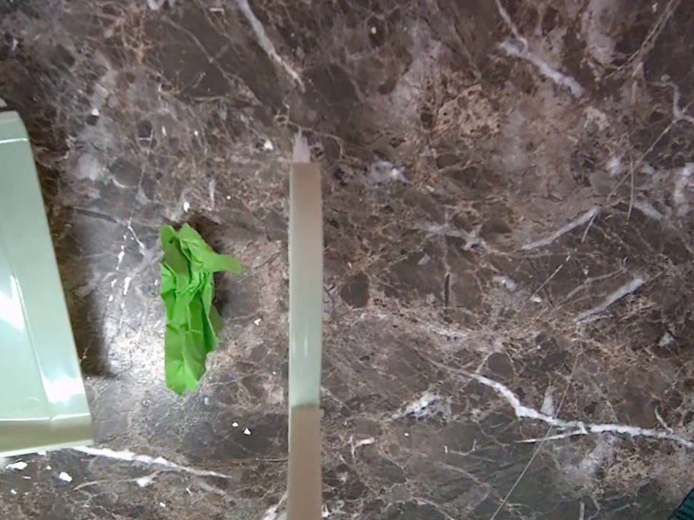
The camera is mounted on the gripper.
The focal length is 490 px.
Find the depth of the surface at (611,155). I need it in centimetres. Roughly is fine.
27 cm.
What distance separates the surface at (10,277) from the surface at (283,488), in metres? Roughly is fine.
0.18 m.
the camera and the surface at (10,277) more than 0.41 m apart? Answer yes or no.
No.
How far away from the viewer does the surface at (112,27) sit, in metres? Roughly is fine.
0.20 m.
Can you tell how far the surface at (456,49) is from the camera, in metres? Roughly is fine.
0.24 m.
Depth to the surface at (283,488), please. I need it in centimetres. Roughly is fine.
28 cm.
